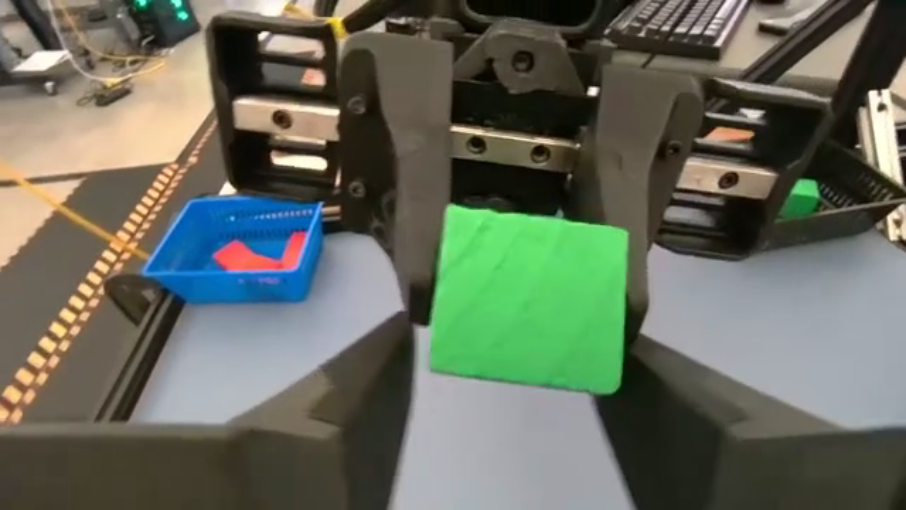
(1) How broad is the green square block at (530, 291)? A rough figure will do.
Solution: 0.03 metres.
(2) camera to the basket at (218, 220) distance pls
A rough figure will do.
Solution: 0.50 metres.
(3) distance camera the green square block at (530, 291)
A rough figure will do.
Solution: 0.08 metres.
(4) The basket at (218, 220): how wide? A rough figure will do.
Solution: 0.15 metres.
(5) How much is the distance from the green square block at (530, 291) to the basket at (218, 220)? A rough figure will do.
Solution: 0.50 metres.
